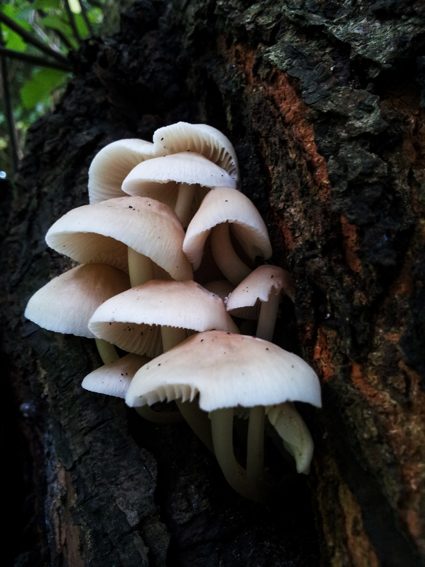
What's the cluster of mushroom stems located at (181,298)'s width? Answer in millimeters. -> 71 mm
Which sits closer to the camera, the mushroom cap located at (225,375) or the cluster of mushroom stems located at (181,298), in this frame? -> the mushroom cap
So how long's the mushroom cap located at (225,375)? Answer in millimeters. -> 45 mm
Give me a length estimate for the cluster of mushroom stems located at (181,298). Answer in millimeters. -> 117 mm
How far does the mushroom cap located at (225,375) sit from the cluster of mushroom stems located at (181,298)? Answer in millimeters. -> 30 mm
